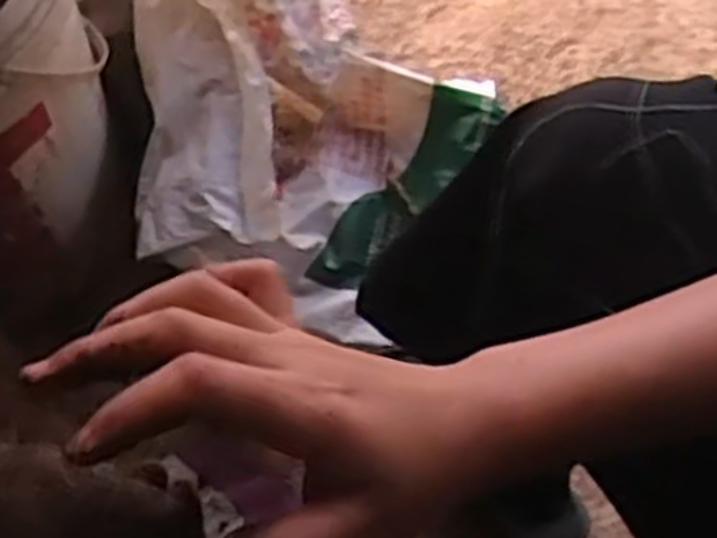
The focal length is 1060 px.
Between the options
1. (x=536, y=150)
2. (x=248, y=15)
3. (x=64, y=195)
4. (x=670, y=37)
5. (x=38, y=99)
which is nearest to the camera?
(x=536, y=150)

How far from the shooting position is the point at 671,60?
3.957 feet

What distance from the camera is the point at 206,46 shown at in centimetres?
94.4

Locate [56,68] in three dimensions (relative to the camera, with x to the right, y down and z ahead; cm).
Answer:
(-23.5, -15.6, 81.0)

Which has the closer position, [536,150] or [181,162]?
[536,150]

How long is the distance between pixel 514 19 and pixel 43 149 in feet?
1.99

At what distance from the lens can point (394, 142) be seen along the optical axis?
107.1 cm

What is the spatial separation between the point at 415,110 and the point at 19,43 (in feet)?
1.44

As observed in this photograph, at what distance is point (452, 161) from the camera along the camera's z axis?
1065mm

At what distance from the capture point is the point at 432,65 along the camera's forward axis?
1.19m

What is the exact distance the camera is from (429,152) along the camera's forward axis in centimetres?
107.2

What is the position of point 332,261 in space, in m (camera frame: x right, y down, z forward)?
(-0.026, -0.007, 1.022)

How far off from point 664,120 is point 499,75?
2.443 ft

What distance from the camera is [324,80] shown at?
105.5 cm

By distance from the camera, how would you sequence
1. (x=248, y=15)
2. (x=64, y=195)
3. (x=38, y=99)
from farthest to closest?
(x=248, y=15), (x=64, y=195), (x=38, y=99)

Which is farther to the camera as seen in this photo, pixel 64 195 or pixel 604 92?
pixel 64 195

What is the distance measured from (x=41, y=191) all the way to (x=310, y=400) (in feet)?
2.05

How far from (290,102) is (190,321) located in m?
0.76

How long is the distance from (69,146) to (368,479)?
24.82 inches

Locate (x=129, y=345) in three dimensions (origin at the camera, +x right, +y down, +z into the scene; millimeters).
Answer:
(-68, 23, 311)

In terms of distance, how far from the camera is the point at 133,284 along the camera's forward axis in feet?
3.56

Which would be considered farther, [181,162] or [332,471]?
[181,162]

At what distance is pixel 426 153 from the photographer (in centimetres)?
107.1
